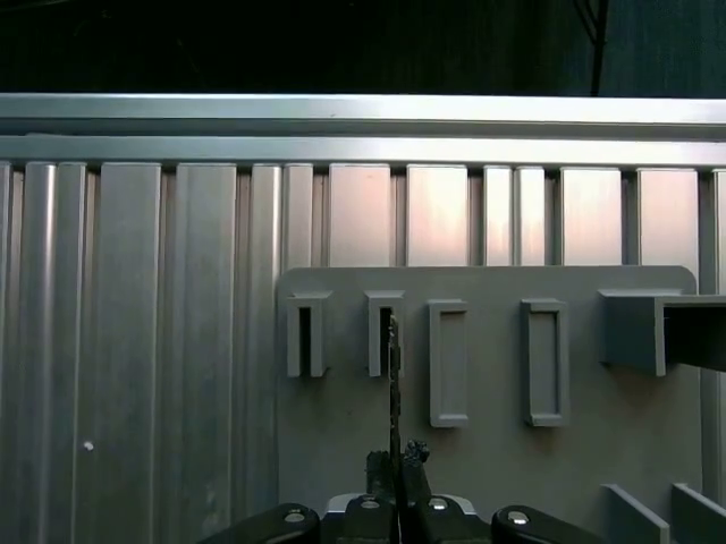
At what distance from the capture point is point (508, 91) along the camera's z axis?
1041 millimetres

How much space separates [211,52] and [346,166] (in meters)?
1.007

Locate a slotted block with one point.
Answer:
[385,333]

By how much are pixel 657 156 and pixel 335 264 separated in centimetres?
17.5

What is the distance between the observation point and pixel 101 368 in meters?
0.227

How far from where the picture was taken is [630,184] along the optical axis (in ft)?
0.761

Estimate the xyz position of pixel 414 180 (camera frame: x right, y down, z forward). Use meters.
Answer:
(0.027, -0.049, 0.229)

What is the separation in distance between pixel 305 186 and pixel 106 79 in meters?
1.088

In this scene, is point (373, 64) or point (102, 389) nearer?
point (102, 389)

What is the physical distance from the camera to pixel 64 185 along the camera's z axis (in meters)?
0.231

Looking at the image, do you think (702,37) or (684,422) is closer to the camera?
(684,422)

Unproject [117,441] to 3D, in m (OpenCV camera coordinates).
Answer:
(-0.124, 0.083, 0.226)

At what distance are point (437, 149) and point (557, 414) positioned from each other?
5.57 inches

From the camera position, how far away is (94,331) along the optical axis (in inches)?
8.97

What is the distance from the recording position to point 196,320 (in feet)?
0.746

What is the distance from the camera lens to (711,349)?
0.195 m

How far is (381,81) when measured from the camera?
3.423 ft
